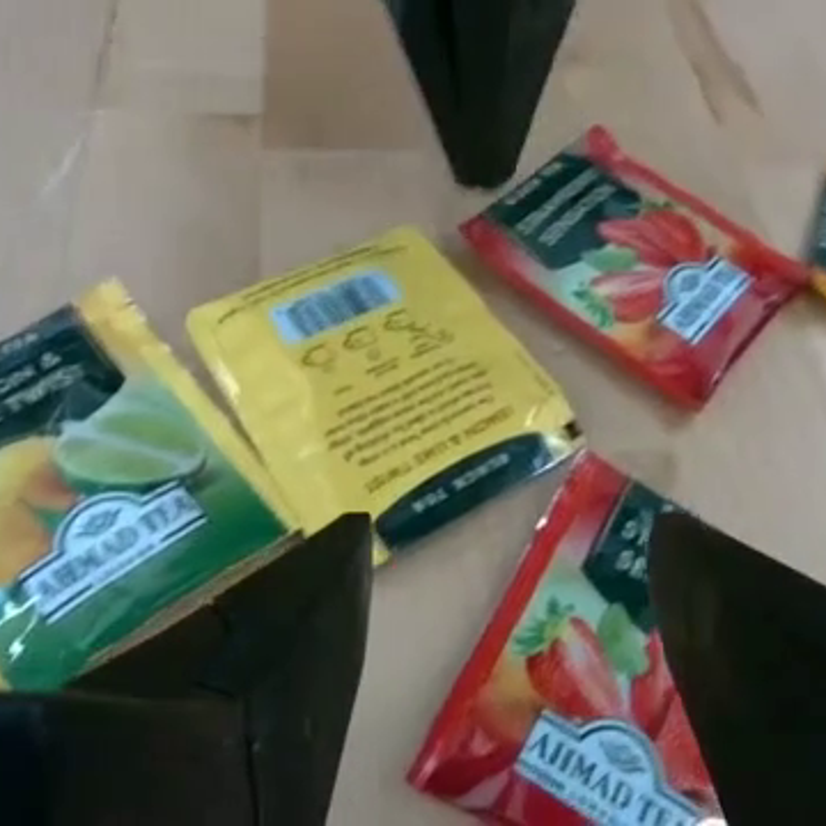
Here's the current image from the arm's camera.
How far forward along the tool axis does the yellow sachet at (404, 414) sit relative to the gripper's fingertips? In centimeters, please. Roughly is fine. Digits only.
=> 6
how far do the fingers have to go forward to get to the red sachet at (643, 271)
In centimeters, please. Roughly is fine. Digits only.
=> 10
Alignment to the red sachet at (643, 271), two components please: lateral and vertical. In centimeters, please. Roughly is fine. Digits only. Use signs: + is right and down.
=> [4, -3]
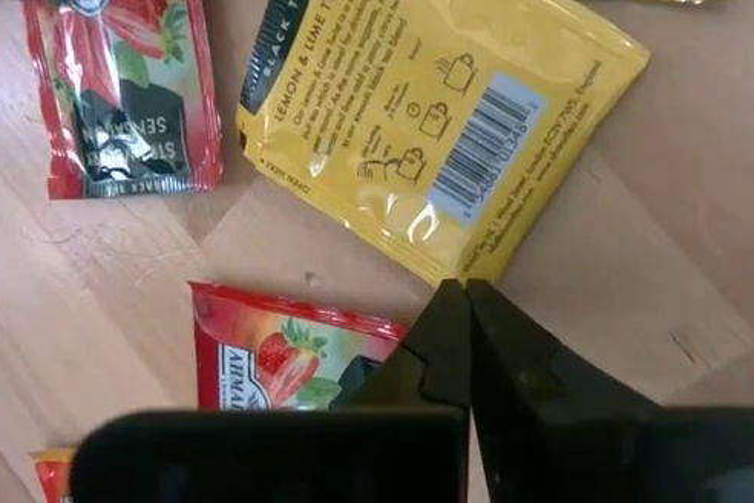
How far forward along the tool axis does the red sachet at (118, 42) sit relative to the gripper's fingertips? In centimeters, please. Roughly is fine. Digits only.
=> 4
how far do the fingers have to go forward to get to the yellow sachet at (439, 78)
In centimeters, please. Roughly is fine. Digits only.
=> 1
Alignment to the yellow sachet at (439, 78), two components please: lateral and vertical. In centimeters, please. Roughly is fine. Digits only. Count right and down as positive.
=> [-1, -5]
